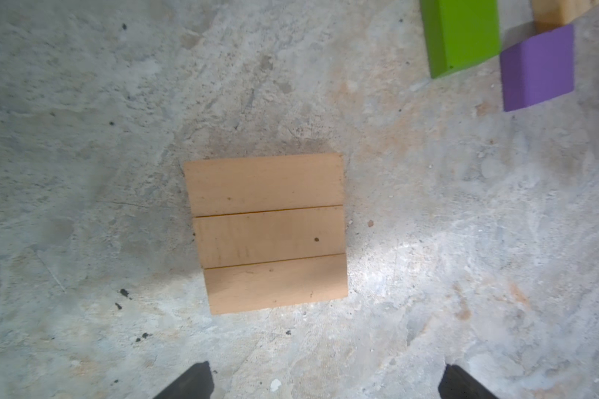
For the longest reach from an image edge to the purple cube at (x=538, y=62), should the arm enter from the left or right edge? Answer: Left.
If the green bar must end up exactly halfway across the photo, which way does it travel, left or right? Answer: Left.
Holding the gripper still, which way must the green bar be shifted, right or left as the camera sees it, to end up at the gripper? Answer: Left.
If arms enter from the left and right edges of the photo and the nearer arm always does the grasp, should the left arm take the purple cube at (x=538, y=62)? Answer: No.
